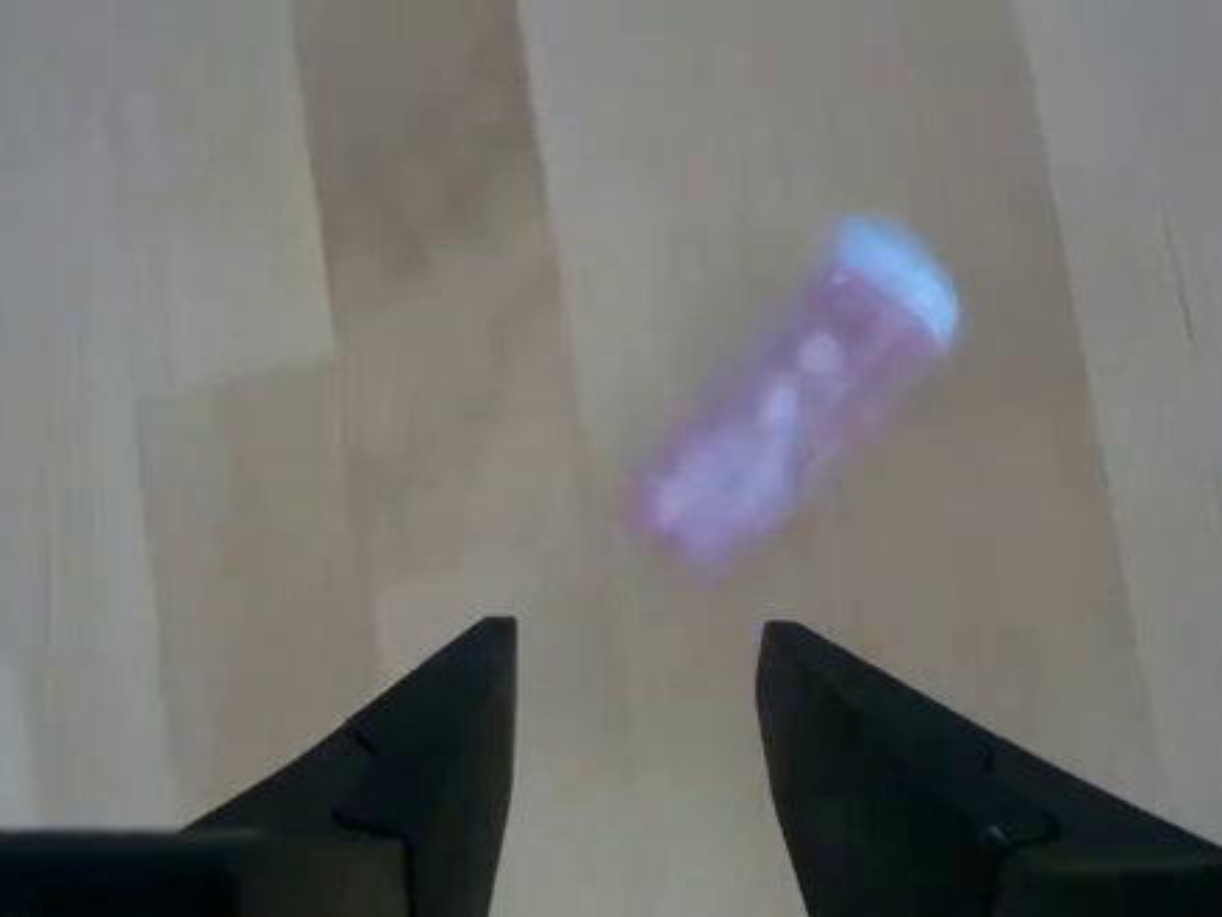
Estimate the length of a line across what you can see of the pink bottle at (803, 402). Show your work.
Real span ≈ 7.4 cm
Endpoints: (686, 553), (927, 244)
Apparent span = √((927 − 686)² + (553 − 244)²) = 392 px
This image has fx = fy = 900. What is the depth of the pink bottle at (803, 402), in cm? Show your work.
Depth = focal length × real span ÷ apparent span = 900 × 7.4 ÷ 392 = 17.0 cm
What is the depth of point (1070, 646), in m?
0.16
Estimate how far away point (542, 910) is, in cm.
17.4
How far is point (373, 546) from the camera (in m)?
0.18
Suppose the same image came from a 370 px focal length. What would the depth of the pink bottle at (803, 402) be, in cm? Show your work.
Depth = focal length × real span ÷ apparent span = 370 × 7.4 ÷ 392 = 7.0 cm
